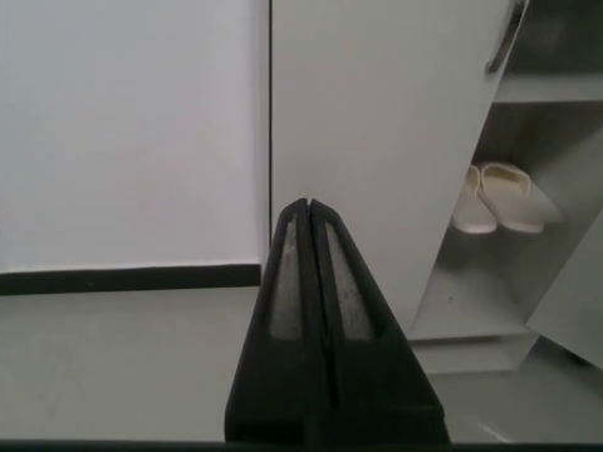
Camera-wise, point x=366, y=178 or point x=539, y=53, which is closer?
[A] point x=366, y=178
[B] point x=539, y=53
[A] point x=366, y=178
How far off is point x=574, y=250 from whoever took this picture?
[A] 137.5 cm
[B] 75.1 cm
[C] 22.4 cm
[D] 41.1 cm
[B] 75.1 cm
What's the z-distance of point x=209, y=216 from the camera?
[A] 208.1 cm
[B] 97.8 cm
[B] 97.8 cm
distance from camera to point x=574, y=327?
[A] 82.3 cm
[B] 176.9 cm
[C] 38.3 cm
[A] 82.3 cm
The pale slippers located at x=504, y=199 — depth?
[A] 32.9 cm
[B] 79.8 cm
[C] 51.2 cm
[D] 21.1 cm
[B] 79.8 cm
Could you work out the distance between point x=209, y=216 and the pale slippers located at x=504, y=199?
[A] 62.6 cm
[B] 28.0 cm
[C] 41.9 cm
[A] 62.6 cm
